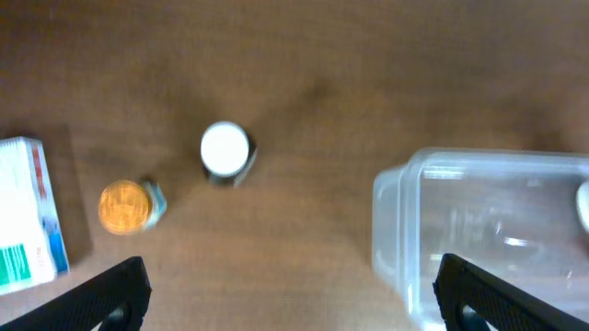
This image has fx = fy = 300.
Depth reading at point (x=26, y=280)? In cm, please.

The camera is 24.1 centimetres from point (x=26, y=280).

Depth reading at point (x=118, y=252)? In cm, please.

The camera is 27.8 centimetres from point (x=118, y=252).

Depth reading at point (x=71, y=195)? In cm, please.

The camera is 27.7 centimetres from point (x=71, y=195).

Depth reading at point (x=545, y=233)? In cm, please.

The camera is 34.0 centimetres from point (x=545, y=233).

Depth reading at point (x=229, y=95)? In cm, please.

The camera is 30.6 centimetres from point (x=229, y=95).

